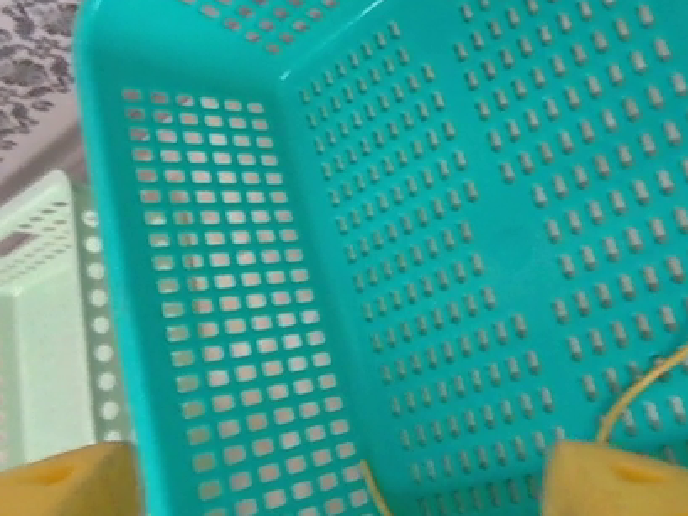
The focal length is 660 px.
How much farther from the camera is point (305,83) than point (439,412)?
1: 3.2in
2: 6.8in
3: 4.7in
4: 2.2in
4: 2.2in
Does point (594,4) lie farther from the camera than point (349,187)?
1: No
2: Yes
1: No
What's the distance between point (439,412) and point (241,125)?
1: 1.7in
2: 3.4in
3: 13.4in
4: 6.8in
4: 6.8in
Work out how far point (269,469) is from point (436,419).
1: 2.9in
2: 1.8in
1: 2.9in
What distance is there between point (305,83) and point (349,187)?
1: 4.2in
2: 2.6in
2: 2.6in
